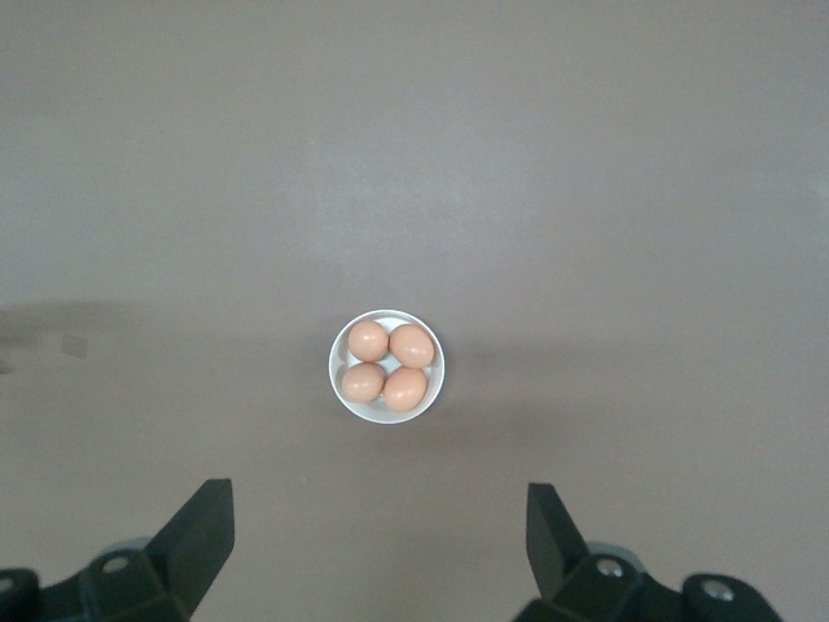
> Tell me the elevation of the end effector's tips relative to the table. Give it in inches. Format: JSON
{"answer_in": 15.6}
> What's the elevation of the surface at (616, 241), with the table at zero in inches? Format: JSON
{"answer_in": 0.0}
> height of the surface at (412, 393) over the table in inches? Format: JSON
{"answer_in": 1.9}
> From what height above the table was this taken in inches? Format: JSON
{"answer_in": 21.8}
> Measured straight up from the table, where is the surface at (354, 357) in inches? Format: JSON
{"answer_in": 1.4}
